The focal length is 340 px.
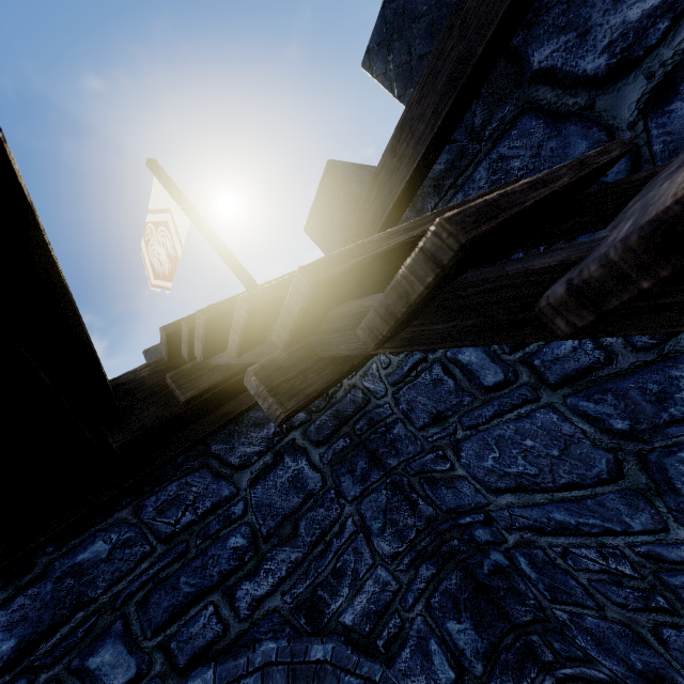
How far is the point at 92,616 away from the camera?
2588 mm

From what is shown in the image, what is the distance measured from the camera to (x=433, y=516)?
12.2 feet

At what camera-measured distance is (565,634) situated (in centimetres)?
321

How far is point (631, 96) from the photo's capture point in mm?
1436

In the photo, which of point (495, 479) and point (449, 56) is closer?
point (449, 56)

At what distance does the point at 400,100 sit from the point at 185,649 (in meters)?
5.54

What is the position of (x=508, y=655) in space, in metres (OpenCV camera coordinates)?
(1.68, 3.17, 3.46)

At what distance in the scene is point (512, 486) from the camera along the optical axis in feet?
9.36

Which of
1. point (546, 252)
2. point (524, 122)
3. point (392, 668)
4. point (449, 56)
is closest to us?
point (546, 252)

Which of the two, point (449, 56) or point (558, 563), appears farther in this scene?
point (558, 563)

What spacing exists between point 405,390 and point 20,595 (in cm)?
336

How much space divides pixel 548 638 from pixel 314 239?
5812mm

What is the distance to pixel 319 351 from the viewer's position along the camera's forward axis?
1.18 meters

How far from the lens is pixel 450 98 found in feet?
5.27

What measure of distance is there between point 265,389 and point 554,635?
4.22 m

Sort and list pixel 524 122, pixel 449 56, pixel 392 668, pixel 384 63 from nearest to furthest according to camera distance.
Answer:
pixel 449 56, pixel 524 122, pixel 392 668, pixel 384 63

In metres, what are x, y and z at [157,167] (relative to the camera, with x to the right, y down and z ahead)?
(-3.83, -3.63, 7.10)

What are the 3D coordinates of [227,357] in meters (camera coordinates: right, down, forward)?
(-0.62, 0.08, 1.83)

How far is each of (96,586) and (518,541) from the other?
11.6ft

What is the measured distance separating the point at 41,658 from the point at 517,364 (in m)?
3.90

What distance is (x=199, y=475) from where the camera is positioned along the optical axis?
3.32 m

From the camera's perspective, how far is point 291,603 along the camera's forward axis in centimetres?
307
